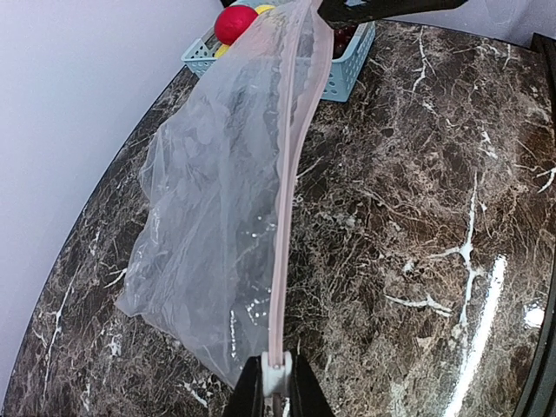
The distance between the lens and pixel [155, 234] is 14.8 inches.
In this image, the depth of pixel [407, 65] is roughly 15.6 inches.
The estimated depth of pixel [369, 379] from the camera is 9.5 inches.
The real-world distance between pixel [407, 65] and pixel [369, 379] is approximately 17.1 inches.
